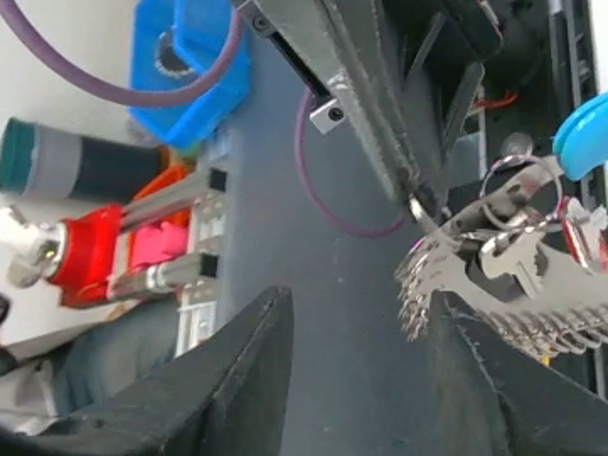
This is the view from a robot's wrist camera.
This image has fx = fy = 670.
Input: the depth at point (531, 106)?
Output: 55.0 cm
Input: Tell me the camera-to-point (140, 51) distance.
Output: 102.6 cm
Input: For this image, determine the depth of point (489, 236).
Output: 18.9 cm
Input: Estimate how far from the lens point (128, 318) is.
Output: 112.1 cm
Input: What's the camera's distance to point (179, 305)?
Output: 100.2 cm
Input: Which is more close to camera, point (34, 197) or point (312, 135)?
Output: Point (312, 135)
